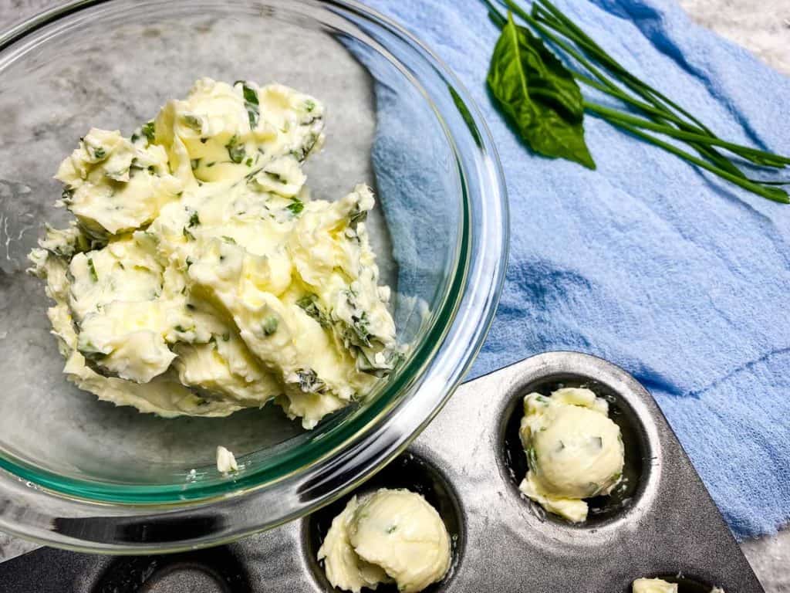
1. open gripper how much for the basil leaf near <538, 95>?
2.5 centimetres
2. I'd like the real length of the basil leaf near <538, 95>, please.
5.5 centimetres
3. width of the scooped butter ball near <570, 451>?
2.9 centimetres
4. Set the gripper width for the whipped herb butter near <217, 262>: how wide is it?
9.9 centimetres
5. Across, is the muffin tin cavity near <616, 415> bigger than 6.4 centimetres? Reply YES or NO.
NO
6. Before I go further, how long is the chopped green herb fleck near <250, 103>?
1.4 centimetres
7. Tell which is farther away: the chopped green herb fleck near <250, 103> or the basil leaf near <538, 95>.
the basil leaf
